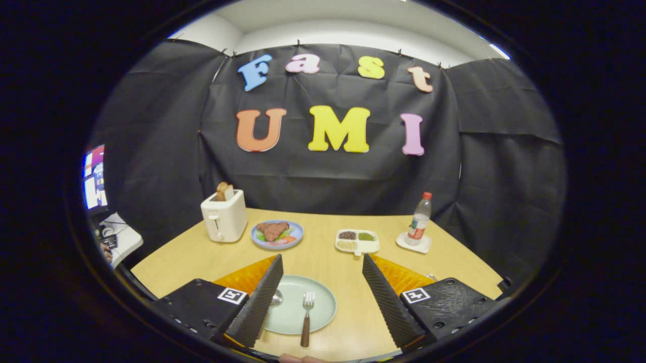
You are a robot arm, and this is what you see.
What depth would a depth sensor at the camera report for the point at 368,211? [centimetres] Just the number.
96
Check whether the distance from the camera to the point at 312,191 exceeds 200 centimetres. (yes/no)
No
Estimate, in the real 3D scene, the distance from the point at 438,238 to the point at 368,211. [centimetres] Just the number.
48
